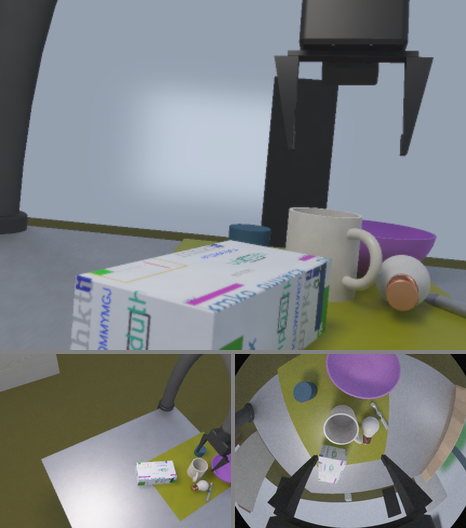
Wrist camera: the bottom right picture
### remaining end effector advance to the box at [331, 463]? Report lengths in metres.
0.101 metres

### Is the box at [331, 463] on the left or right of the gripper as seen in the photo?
left

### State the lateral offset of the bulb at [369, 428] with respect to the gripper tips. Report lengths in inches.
right: 1.9 inches

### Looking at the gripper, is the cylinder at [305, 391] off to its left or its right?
left

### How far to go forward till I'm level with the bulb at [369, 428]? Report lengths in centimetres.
9.0 centimetres

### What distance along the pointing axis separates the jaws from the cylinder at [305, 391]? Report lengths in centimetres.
6.7 centimetres

